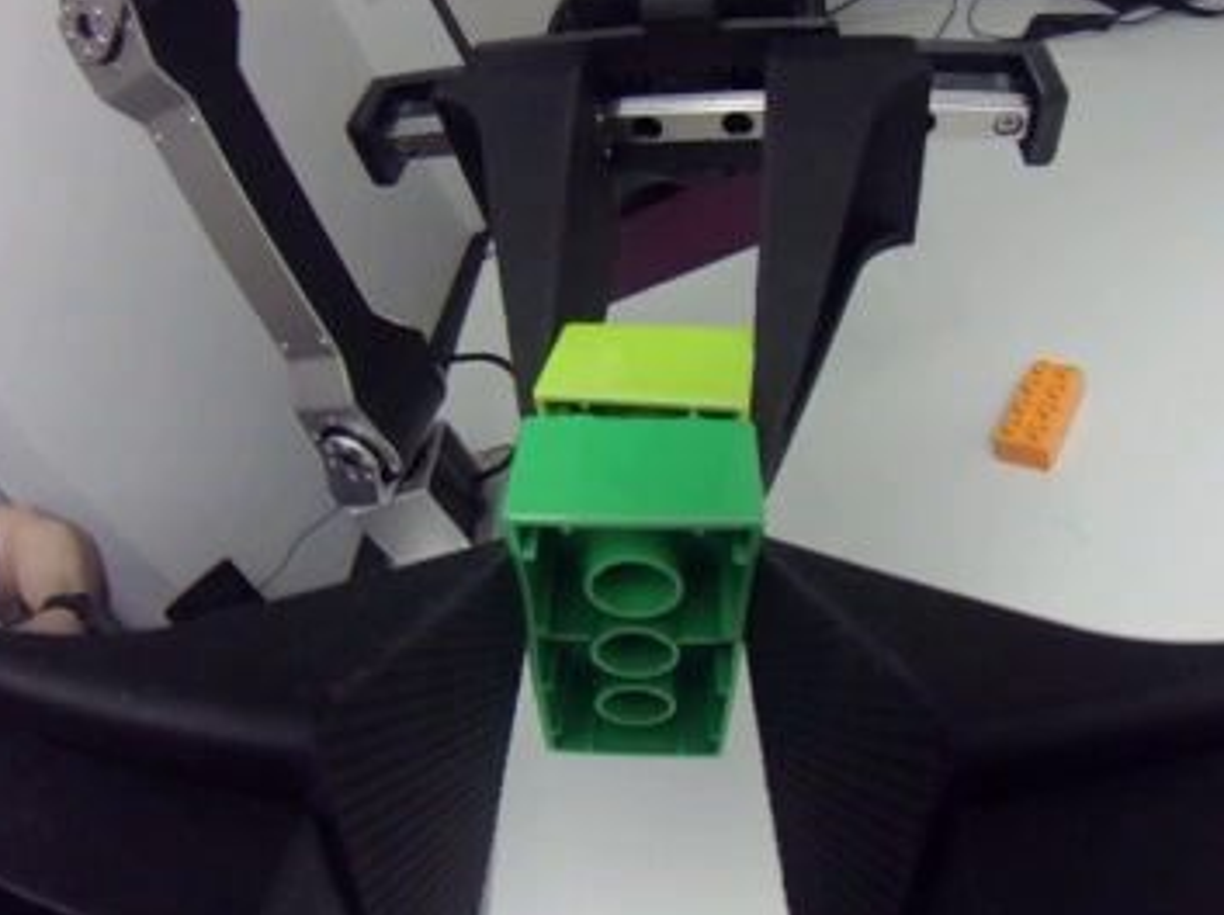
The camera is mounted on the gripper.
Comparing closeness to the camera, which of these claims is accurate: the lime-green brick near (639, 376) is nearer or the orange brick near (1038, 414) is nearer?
the lime-green brick is nearer
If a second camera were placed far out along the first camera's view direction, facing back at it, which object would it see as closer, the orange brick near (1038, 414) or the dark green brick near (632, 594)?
the orange brick
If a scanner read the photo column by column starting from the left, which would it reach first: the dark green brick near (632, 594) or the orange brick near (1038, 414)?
the dark green brick
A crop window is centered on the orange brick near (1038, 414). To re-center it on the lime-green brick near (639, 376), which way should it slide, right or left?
left
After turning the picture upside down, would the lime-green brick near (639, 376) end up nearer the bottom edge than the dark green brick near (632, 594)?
yes
